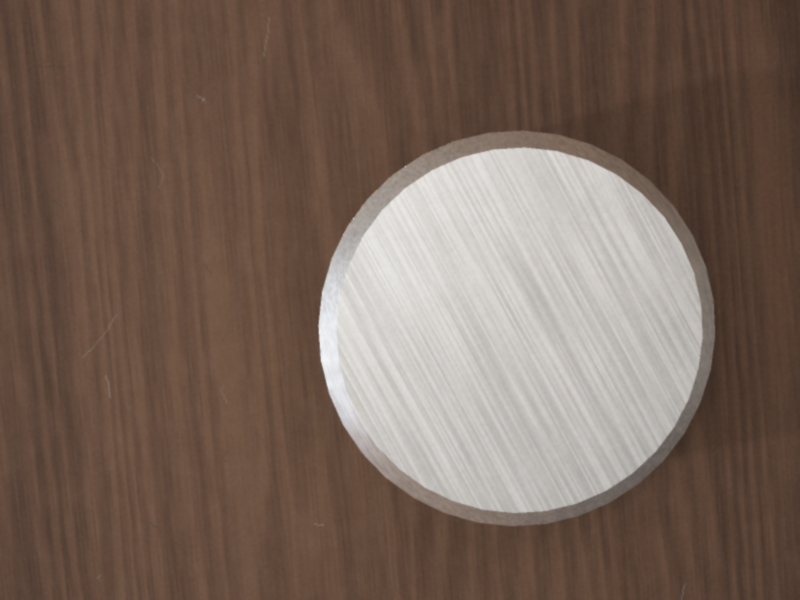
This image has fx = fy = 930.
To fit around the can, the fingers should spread 83 millimeters.
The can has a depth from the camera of 195 millimeters.
